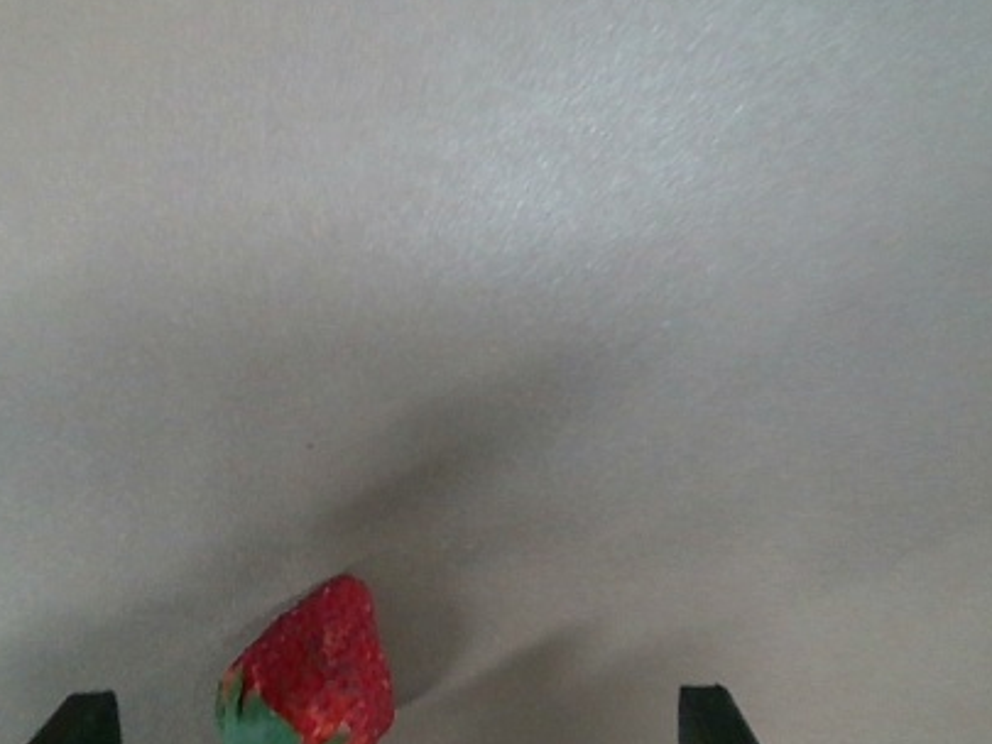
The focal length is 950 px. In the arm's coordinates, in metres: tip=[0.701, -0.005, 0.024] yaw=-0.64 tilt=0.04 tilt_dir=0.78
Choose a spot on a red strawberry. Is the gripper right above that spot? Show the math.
Red strawberry: pixel (307, 693)
Spot straight below the gripper: (409, 641)
Gap right in the image ~ -0.017 m
Gap up in the image ~ 0.000 m
Image right, in the arm's axes = (cos(yaw), sin(yaw)) = (cos(-0.64), sin(-0.64)) = (0.802, -0.597)
Image up, in the arm's axes = (-sin(yaw), cos(yaw)) = (0.597, 0.802)
Move = gap right * image right + gap up * image up = -0.017 * (0.802, -0.597) + 0.000 * (0.597, 0.802) = (-0.014, 0.010) m
Goal = tip + move = (0.701, -0.005) + (-0.014, 0.010) = (0.687, 0.005) m
Distance to move = sqrt((-0.014)**2 + 0.010**2) = 0.017 m
Lined up (within 0.02 m)? 0.017 < 0.02, so yes
